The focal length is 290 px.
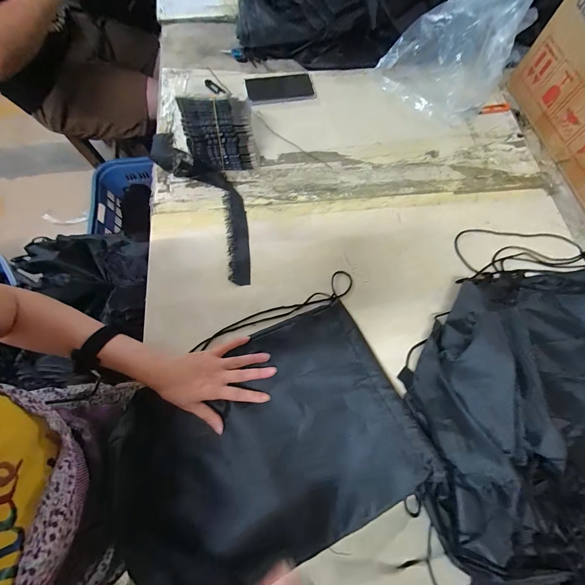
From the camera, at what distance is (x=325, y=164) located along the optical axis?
1.908 ft

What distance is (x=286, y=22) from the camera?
65.2 cm

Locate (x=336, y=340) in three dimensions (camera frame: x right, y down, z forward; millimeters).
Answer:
(70, 76, 452)

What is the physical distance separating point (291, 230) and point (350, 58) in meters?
0.474

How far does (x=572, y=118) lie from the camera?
1.847 feet

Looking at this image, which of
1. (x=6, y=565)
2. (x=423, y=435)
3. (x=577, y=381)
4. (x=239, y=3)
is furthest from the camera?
(x=239, y=3)

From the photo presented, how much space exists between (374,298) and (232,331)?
0.247 metres

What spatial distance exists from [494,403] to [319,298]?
27.2 centimetres

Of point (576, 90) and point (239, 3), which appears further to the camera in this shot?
point (239, 3)

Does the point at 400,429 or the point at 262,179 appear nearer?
the point at 400,429

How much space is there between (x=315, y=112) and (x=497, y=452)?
2.299 ft

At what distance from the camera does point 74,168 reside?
1419 mm

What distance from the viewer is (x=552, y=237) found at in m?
0.528

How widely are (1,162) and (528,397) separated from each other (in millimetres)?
2144

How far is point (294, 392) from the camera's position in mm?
436

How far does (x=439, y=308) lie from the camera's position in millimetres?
485

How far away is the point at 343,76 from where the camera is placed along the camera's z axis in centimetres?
67.5

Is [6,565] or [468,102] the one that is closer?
[6,565]

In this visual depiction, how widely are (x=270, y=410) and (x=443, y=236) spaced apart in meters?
0.433

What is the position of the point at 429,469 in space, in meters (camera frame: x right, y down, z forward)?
(0.176, 0.227, 0.367)

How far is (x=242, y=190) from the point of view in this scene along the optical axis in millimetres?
558

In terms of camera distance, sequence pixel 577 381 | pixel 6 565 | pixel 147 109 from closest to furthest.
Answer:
pixel 6 565 < pixel 577 381 < pixel 147 109

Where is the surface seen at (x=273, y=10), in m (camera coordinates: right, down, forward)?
(-0.047, -0.685, 0.694)
